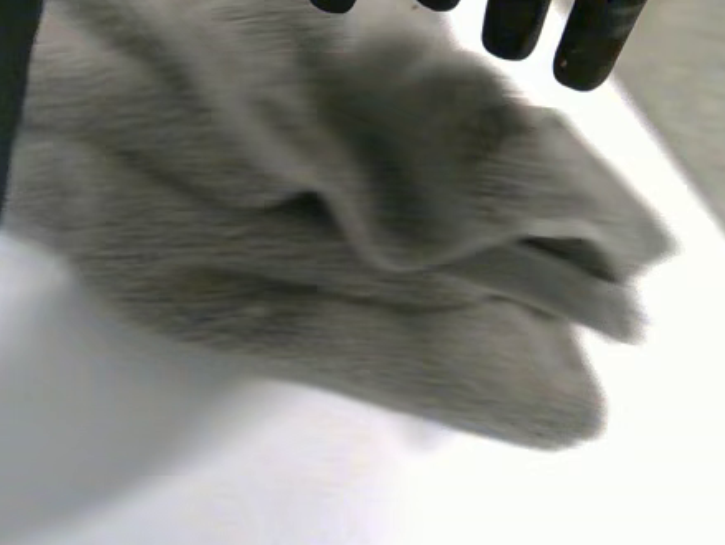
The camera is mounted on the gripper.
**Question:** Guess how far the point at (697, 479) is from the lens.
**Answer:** 41.6 centimeters

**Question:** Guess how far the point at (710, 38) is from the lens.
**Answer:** 61.8 centimeters

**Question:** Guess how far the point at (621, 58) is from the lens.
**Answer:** 66.9 centimeters

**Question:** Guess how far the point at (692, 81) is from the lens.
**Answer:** 63.5 centimeters

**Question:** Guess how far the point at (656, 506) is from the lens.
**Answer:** 38.8 centimeters

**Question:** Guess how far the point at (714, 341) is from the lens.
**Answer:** 49.6 centimeters

